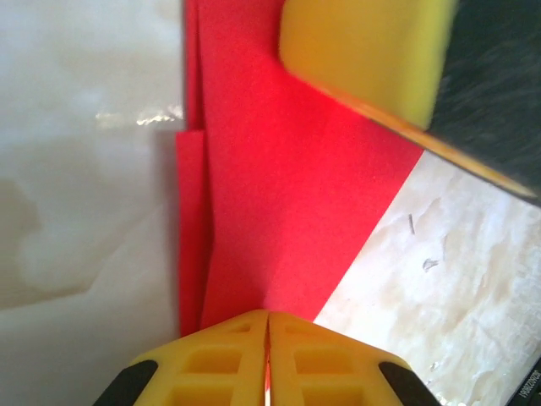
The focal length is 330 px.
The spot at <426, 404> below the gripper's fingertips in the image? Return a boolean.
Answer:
True
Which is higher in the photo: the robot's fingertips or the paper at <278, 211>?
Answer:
The paper at <278, 211>
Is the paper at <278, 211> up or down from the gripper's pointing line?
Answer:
Up
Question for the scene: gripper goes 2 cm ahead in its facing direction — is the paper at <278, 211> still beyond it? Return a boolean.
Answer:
False
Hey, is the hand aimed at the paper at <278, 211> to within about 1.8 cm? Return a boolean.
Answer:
False
